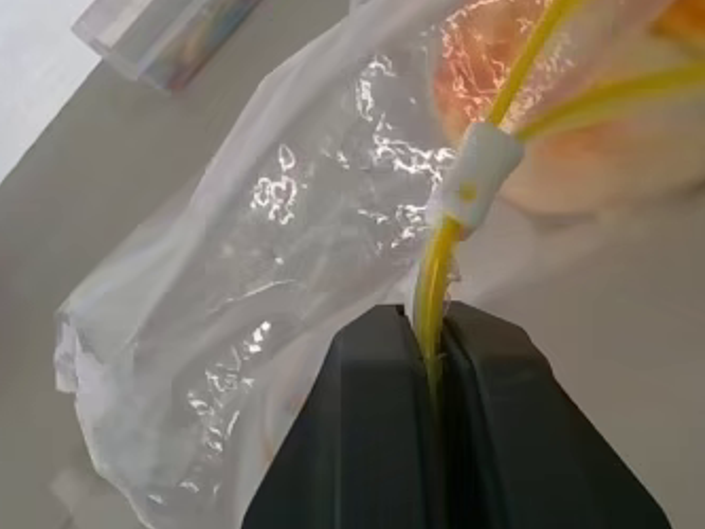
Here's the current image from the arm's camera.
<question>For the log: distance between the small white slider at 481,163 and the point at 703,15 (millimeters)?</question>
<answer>approximately 74 mm</answer>
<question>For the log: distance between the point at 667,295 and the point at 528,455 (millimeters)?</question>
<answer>approximately 100 mm</answer>
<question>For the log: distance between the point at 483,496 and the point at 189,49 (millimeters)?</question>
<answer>approximately 414 mm</answer>
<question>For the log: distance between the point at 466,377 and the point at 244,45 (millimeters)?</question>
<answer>approximately 375 mm</answer>
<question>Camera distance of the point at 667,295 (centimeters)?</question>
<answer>approximately 15.7 cm</answer>
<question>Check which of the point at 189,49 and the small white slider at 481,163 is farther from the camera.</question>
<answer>the point at 189,49</answer>
